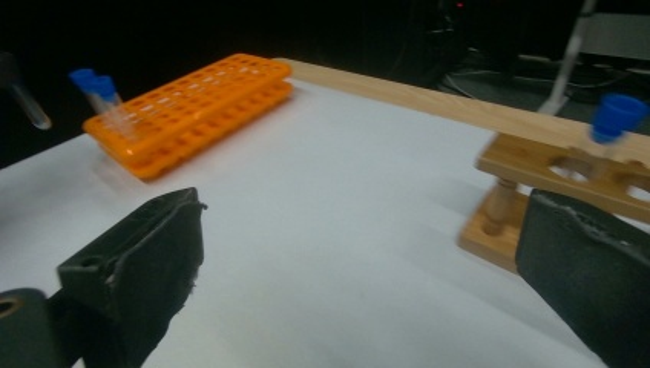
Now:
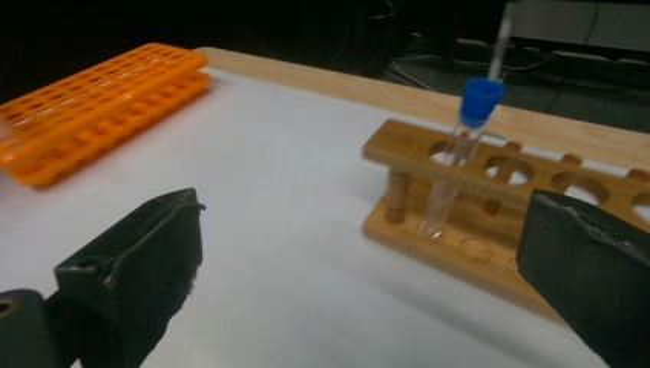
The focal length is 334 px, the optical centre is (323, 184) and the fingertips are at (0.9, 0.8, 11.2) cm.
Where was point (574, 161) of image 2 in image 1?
out of view
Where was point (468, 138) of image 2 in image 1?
[590, 155]
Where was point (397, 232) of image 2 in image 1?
[496, 243]
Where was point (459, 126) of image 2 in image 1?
[582, 142]
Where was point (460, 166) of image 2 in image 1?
[580, 181]
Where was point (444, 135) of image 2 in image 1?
[563, 151]
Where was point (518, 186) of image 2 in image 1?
[644, 201]
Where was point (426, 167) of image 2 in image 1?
[548, 181]
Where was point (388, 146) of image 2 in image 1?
[504, 158]
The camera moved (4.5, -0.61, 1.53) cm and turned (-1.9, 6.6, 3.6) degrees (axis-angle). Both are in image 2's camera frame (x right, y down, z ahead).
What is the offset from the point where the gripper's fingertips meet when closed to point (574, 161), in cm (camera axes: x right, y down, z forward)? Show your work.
In image 1: out of view, so can't triangulate
Depth: about 18.4 cm
Right of the camera: about 14.0 cm
Down from the camera: about -1.3 cm
From the fingertips = (right, down, depth) - fingertips = (14.0, -1.3, 18.4) - (0.9, 0.8, 11.2) = (13.1, -2.1, 7.2) cm
Would closing now pinch that exact spot? no
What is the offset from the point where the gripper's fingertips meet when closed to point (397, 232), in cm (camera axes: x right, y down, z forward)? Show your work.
In image 1: (496, 243)
Lens distortion: small
Without the rotation = (496, 243) rotated by (1.9, -6.6, -3.6) degrees = (452, 220)
Shift in x = 452 - 397 = 55 px
Pixels from centre = 452 - 323 = 129 px
Depth = (focal length * move right - pixels from centre * move ahead) / shift = (334 * 4.5 - 129 * 1.53) / 55 = (1503 - 197.37) / 55 = 1305.63 / 55 = 23.7 cm
Right of the camera = (x - centre x) * depth / focal length = (397 - 323) * 23.7 / 334 = 5.3 cm
Down from the camera = (y - centre y) * depth / focal length = (232 - 184) * 23.7 / 334 = 3.4 cm
From the fingertips = (right, down, depth) - fingertips = (5.3, 3.4, 23.7) - (0.9, 0.8, 11.2) = (4.4, 2.6, 12.5) cm
Would closing now pinch that exact spot? no
